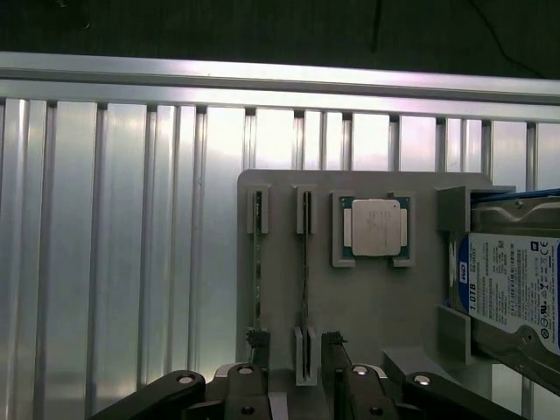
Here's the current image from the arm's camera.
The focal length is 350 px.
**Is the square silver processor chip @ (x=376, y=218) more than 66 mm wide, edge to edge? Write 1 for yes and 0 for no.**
0

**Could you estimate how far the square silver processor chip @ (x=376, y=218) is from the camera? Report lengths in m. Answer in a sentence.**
The square silver processor chip @ (x=376, y=218) sits 0.261 m from the camera.

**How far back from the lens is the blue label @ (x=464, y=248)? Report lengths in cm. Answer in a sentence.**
The range from the camera to the blue label @ (x=464, y=248) is 25.0 cm.

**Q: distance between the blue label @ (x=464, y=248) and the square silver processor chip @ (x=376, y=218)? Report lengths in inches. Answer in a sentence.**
The square silver processor chip @ (x=376, y=218) lies at a distance from the blue label @ (x=464, y=248) of about 2.6 in.

